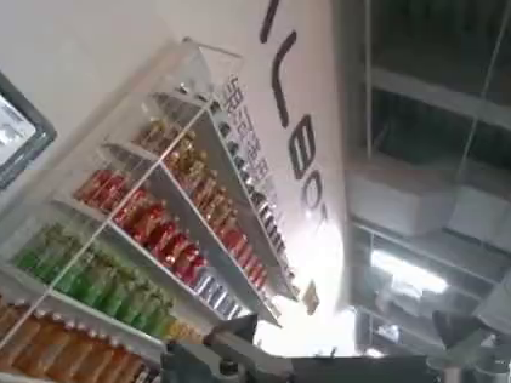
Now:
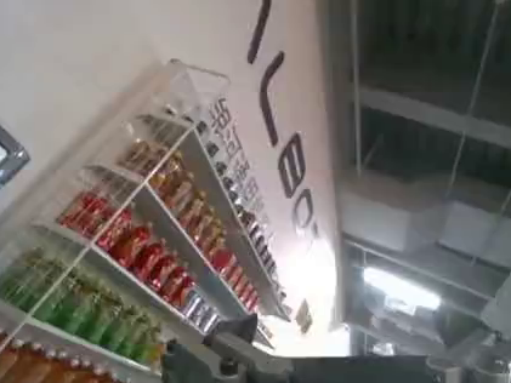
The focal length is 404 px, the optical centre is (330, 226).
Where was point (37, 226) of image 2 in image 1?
[56, 201]
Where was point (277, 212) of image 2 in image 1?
[286, 193]
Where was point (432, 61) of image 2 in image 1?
[446, 42]
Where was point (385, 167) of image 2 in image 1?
[395, 150]
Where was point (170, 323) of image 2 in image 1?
[182, 298]
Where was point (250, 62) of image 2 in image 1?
[263, 41]
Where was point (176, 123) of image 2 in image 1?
[190, 102]
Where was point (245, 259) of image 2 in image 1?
[255, 239]
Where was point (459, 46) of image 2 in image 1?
[474, 27]
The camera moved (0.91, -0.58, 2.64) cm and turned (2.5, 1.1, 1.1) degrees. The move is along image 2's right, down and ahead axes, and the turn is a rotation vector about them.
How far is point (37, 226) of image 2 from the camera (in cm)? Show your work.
In image 1: (56, 201)
Lens distortion: small
With the camera's turn undone = (56, 201) rotated by (-2.5, -1.1, -1.1) degrees = (45, 224)
Shift in x = 45 - 37 = 8 px, too small to triangulate
Estimated depth ≈ 151.1 cm
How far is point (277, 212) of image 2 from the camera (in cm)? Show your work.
In image 1: (286, 193)
Lens distortion: small
With the camera's turn undone = (286, 193) rotated by (-2.5, -1.1, -1.1) degrees = (278, 212)
Shift in x = 278 - 277 = 1 px, too small to triangulate
Estimated depth ≈ 378.1 cm
